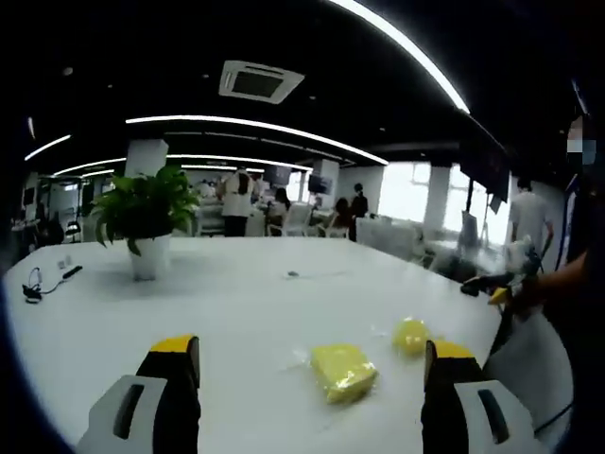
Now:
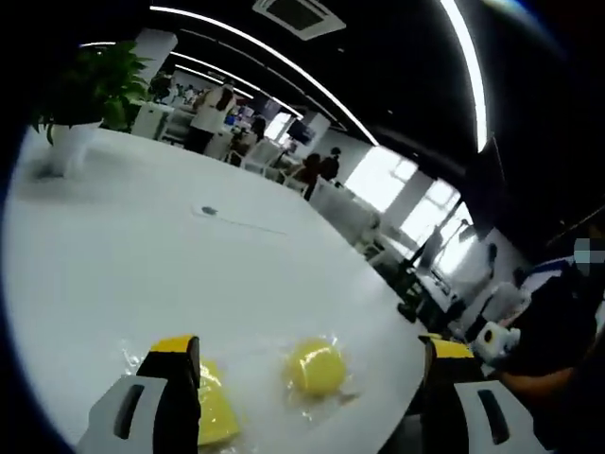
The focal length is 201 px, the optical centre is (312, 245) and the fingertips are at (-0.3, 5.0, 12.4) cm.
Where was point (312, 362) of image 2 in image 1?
[411, 334]
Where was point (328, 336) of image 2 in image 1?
[415, 319]
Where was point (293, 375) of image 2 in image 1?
[400, 344]
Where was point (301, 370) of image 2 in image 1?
[405, 340]
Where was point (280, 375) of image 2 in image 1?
[391, 346]
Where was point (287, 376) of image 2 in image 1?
[397, 346]
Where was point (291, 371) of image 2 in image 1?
[398, 342]
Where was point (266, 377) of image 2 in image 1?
[383, 351]
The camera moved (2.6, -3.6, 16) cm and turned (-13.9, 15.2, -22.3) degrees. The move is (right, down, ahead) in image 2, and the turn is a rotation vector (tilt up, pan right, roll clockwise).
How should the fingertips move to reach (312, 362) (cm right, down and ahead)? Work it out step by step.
In image 1: (411, 334)
Lens distortion: too large to triangulate
Depth ≈ 22.4 cm
Right of the camera ≈ -0.1 cm
Down from the camera ≈ 14.9 cm
From the fingertips = (right, down, depth) - fingertips = (-0.1, 14.9, 22.4) - (-0.3, 5.0, 12.4) = (0.2, 9.9, 10.0) cm
Would the fingertips close on that exact spot? no
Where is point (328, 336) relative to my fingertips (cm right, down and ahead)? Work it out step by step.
In image 1: (415, 319)
Lens distortion: too large to triangulate
Depth ≈ 34.5 cm
Right of the camera ≈ 2.9 cm
Down from the camera ≈ 16.9 cm
From the fingertips = (right, down, depth) - fingertips = (2.9, 16.9, 34.5) - (-0.3, 5.0, 12.4) = (3.2, 11.9, 22.1) cm
Would the fingertips close on that exact spot? no
